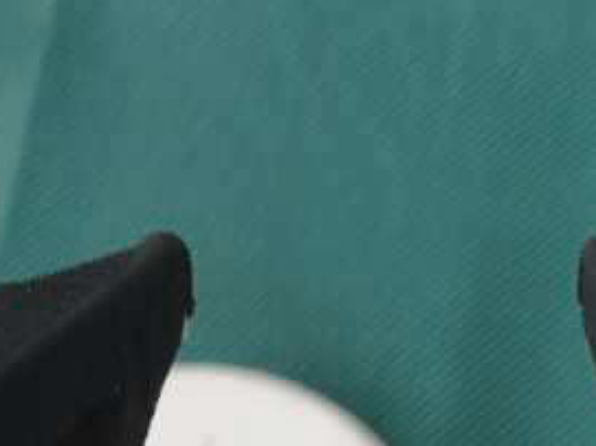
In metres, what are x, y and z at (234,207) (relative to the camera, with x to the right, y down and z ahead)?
(-0.010, -0.002, 0.234)

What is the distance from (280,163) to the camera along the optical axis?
0.773 feet

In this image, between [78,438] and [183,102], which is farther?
[183,102]

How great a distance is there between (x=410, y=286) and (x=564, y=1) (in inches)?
2.21

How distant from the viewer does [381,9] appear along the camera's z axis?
0.24m

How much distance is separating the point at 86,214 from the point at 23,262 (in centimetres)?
1.3

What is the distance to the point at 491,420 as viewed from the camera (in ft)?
0.74

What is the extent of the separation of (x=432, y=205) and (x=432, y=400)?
1.26 inches

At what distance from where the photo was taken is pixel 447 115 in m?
0.24

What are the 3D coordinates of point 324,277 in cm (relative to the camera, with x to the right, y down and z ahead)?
(0.4, 0.9, 23.1)

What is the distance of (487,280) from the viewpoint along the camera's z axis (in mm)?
231

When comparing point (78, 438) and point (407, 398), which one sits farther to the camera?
point (407, 398)

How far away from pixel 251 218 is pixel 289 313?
0.66 inches

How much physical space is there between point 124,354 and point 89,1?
11.8cm

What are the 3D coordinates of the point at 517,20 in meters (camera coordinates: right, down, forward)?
(0.037, -0.034, 0.240)

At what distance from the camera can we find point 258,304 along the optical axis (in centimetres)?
23.1

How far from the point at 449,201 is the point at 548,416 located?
0.127 feet

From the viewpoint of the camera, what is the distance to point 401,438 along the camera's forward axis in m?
0.23

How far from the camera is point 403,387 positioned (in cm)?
22.7

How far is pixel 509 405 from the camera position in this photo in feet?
0.74
